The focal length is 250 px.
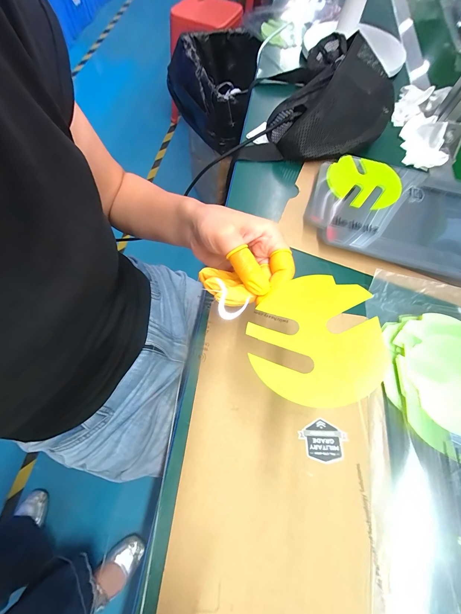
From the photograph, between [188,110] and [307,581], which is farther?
[188,110]

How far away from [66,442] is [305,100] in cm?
59.6

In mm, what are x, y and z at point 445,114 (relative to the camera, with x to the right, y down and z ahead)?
(385, -345, 449)

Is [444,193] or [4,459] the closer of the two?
[444,193]

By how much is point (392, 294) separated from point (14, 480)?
1158 mm

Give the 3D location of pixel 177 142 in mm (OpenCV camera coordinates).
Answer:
(-377, -1167, 1783)

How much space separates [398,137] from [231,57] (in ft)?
2.943

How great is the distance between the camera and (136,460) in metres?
0.361

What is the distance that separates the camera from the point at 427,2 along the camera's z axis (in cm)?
81.7

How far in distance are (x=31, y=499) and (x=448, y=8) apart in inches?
70.71

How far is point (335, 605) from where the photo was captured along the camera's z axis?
0.621 feet

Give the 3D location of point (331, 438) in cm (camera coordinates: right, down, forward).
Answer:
(5.8, 7.6, 14.5)

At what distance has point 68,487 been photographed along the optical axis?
2.718 ft

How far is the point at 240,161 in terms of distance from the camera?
0.390 m

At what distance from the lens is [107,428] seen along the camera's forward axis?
35.4cm

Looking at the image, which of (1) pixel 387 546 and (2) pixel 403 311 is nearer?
(1) pixel 387 546

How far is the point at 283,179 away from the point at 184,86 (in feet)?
2.390

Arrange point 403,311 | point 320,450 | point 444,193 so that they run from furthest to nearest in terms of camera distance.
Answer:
point 444,193 > point 403,311 > point 320,450

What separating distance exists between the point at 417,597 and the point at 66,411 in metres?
0.364

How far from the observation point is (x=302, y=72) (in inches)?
18.10

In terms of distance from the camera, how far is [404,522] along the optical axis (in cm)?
21.2

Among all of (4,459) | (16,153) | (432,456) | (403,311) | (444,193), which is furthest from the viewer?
(4,459)

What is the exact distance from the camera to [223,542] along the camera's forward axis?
204mm
